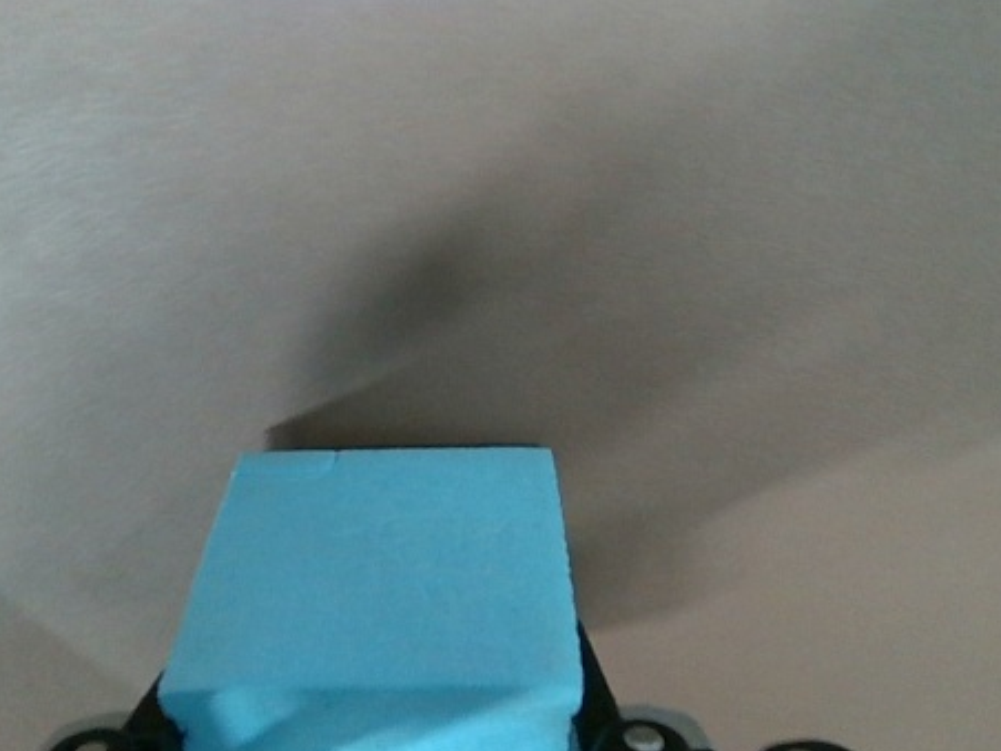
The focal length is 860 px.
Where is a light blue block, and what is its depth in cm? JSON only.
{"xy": [375, 681], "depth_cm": 12.1}
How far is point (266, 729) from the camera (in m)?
0.12
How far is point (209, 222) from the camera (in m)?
0.16
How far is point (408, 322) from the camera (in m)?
0.16
